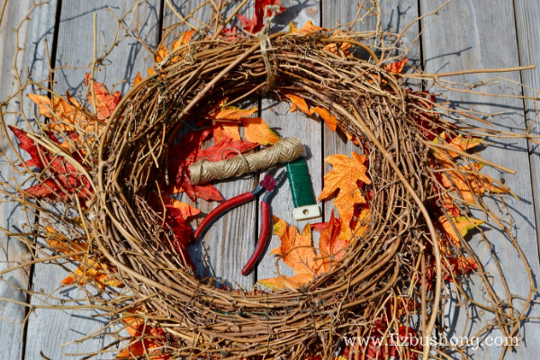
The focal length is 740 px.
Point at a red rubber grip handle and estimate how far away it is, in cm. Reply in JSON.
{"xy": [261, 238], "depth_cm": 104.2}
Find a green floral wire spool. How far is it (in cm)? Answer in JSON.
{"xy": [301, 191], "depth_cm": 106.0}
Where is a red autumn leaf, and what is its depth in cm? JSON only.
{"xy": [196, 154], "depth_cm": 108.3}
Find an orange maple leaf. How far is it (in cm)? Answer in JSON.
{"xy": [346, 183], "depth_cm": 104.8}
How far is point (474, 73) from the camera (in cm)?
109.7
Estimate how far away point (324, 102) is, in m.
1.052
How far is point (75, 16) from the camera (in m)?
1.135
